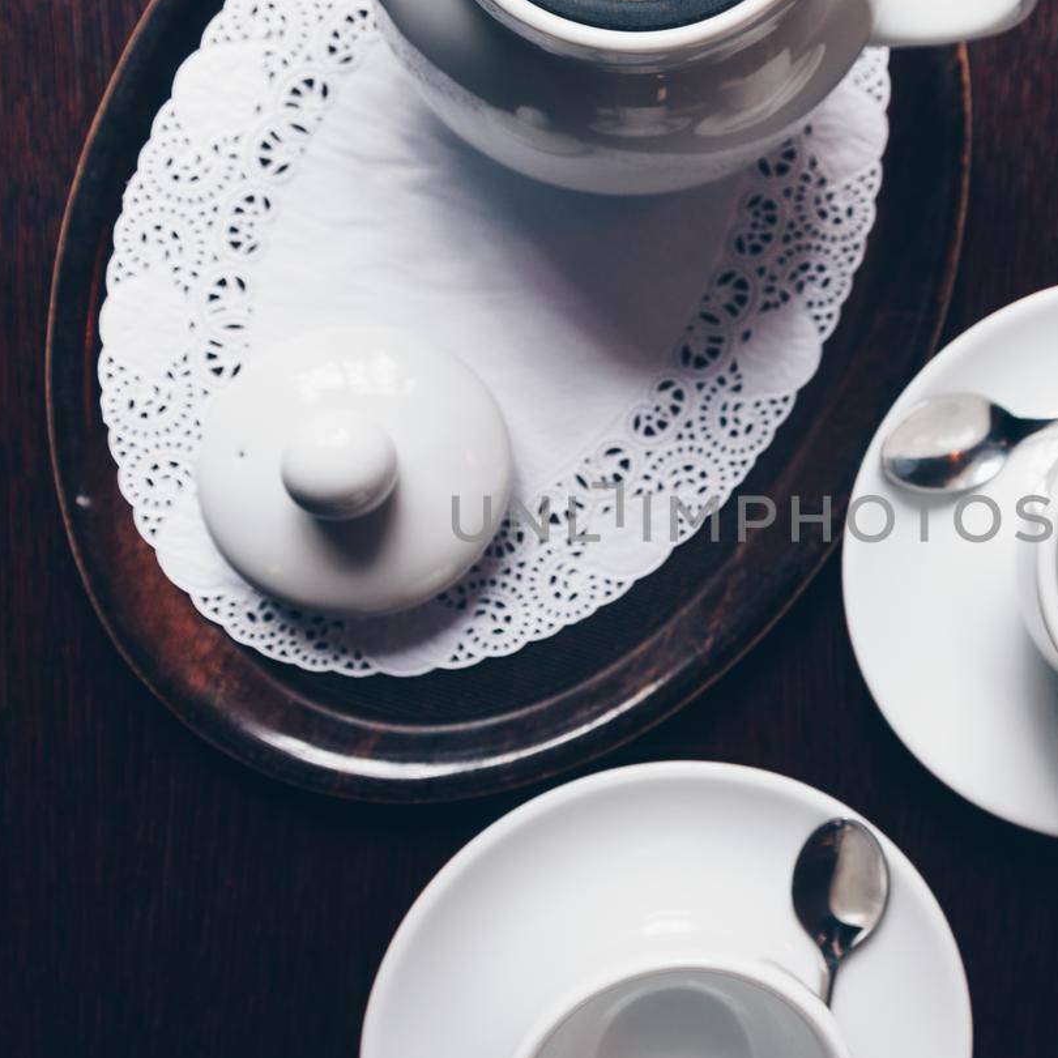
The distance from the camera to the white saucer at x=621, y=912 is 479 mm.
